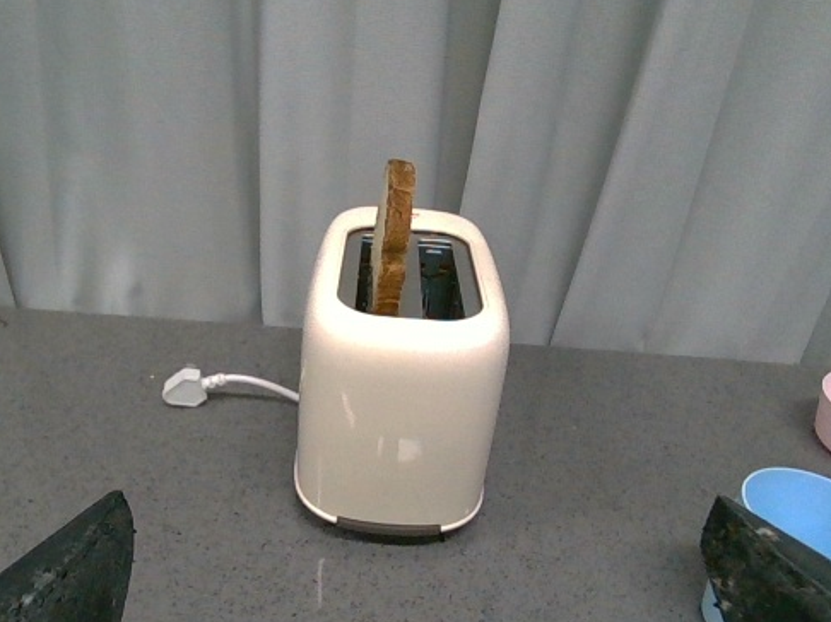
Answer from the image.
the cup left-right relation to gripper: Right.
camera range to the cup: 16in.
